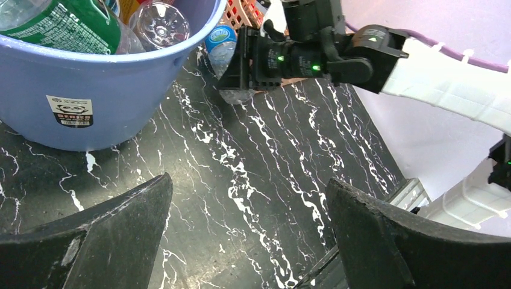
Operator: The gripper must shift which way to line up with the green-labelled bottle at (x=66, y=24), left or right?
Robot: left
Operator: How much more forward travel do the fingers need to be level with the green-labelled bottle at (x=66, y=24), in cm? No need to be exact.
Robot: 7
